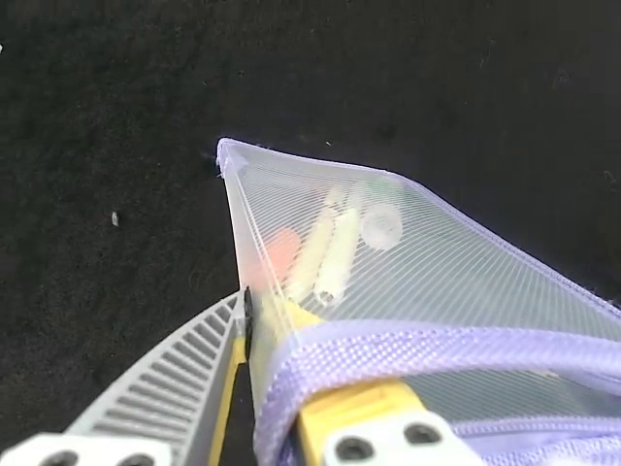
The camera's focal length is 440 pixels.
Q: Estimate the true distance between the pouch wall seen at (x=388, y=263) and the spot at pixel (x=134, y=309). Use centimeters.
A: Around 15.0cm.
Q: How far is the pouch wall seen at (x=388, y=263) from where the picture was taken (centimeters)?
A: Around 22.4cm.
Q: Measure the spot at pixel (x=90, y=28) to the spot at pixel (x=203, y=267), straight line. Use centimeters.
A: Around 15.6cm.
